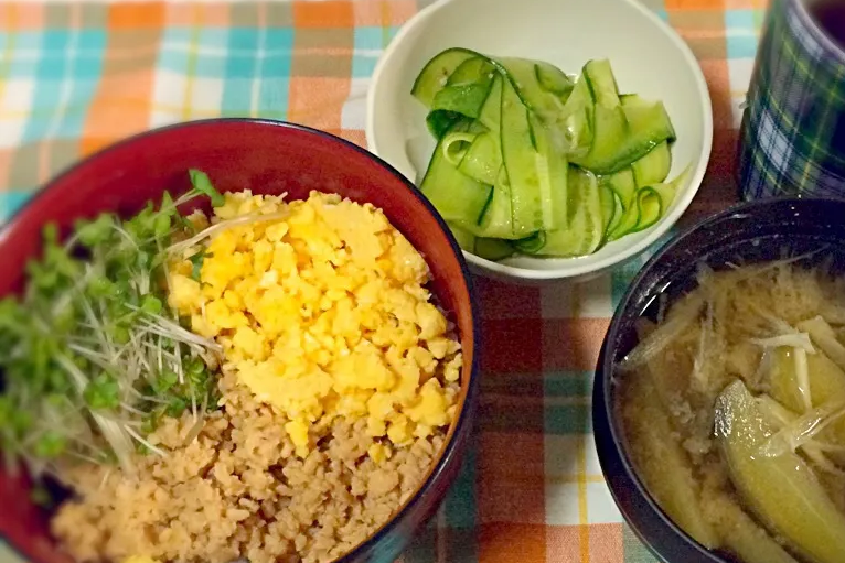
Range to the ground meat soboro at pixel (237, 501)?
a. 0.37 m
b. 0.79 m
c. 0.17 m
a
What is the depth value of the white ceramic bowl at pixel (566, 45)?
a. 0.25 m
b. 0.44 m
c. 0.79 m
b
